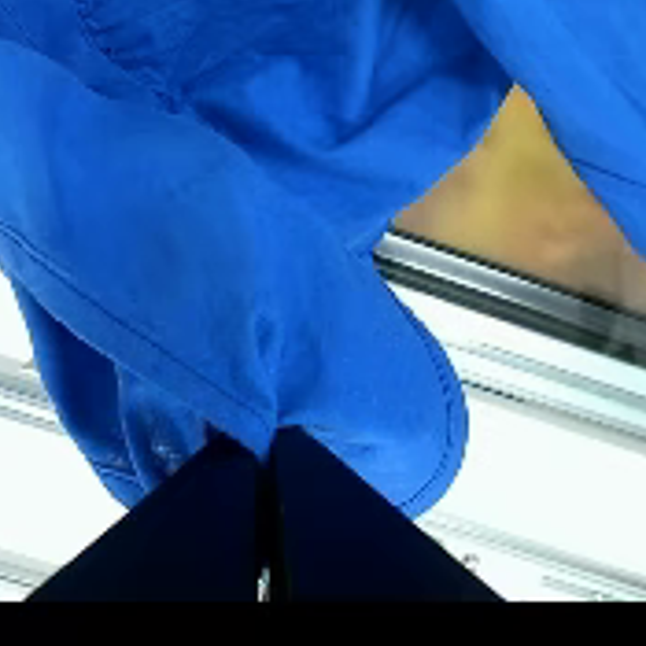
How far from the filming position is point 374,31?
346mm

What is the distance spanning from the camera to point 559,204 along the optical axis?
16.32 inches

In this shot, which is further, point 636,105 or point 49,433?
point 49,433

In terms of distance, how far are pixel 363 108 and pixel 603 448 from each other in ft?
0.776

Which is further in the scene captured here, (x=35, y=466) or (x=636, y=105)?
(x=35, y=466)

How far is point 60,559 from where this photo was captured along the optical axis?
1.676 ft

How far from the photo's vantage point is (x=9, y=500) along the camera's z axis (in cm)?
49.2

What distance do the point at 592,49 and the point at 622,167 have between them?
1.80 inches

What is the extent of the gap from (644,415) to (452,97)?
0.210 meters

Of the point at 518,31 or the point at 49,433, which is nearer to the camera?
the point at 518,31

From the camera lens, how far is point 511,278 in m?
0.431

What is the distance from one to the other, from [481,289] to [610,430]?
0.111 meters

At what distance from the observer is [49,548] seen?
1.663ft

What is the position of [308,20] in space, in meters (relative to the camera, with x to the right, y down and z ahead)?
(-0.006, -0.123, 0.346)

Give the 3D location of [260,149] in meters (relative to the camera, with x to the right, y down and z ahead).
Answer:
(-0.026, -0.073, 0.357)

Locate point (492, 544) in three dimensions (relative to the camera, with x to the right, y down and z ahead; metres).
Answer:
(0.098, 0.129, 0.501)

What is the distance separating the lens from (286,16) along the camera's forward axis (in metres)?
0.346

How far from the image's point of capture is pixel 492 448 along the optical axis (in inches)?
18.60

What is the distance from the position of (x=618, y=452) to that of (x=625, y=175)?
192mm

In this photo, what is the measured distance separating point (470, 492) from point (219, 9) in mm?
293

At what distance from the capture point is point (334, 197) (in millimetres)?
368
